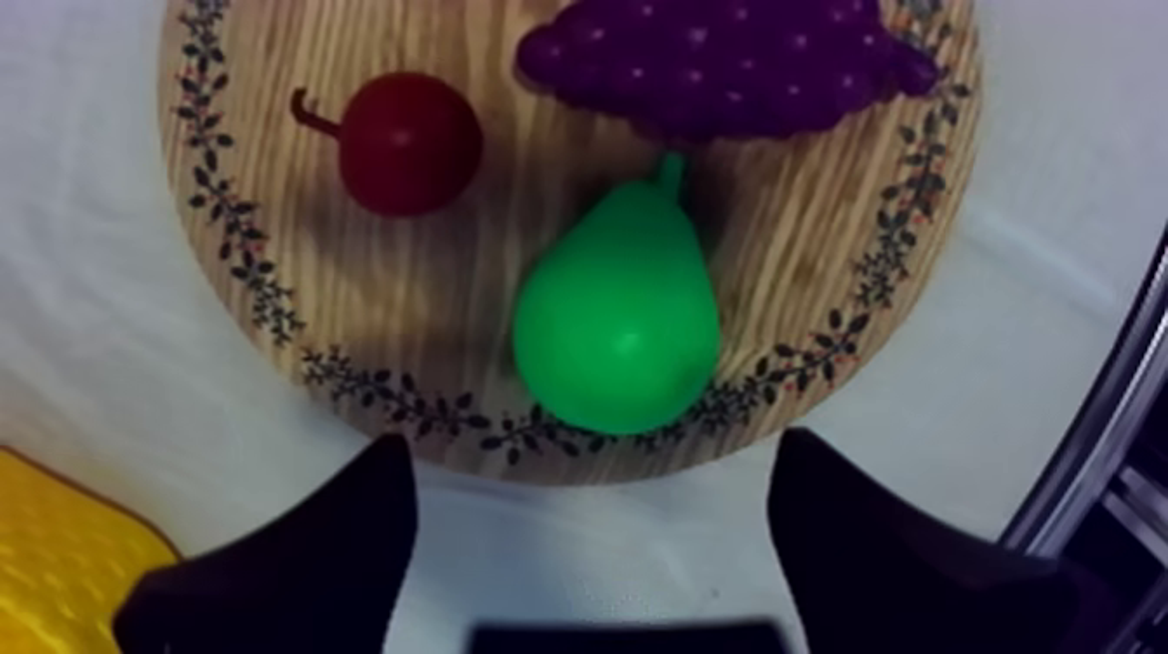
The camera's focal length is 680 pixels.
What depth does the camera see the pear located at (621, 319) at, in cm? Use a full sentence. From the viewpoint of this photo, the pear located at (621, 319) is 20.6 centimetres away.
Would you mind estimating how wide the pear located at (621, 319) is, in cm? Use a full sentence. The real width of the pear located at (621, 319) is roughly 6.8 centimetres.
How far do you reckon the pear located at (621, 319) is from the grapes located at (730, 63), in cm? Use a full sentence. A string stretched from the pear located at (621, 319) to the grapes located at (730, 63) would measure 8.7 centimetres.
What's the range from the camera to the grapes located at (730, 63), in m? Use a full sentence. The z-distance from the camera to the grapes located at (730, 63) is 0.191 metres.
